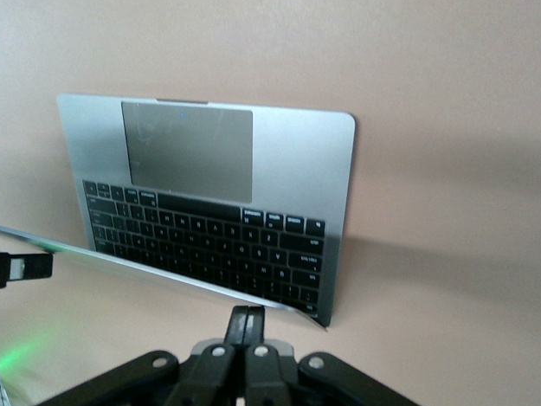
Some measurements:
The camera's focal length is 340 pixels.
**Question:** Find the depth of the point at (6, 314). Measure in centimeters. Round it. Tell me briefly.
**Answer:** Measured from the camera, the point at (6, 314) is 55 centimeters away.

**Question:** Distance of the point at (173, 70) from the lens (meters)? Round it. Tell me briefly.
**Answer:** Measured from the camera, the point at (173, 70) is 0.29 meters away.

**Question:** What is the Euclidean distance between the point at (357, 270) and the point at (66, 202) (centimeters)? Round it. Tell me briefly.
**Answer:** The estimated distance from the point at (66, 202) to the point at (357, 270) is 34 centimeters.

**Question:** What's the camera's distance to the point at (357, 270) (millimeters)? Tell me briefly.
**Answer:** Along the camera's viewing axis, the point at (357, 270) is 305 millimeters out.

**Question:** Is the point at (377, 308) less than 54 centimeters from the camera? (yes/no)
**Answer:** Yes

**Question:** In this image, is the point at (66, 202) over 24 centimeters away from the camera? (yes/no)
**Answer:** Yes

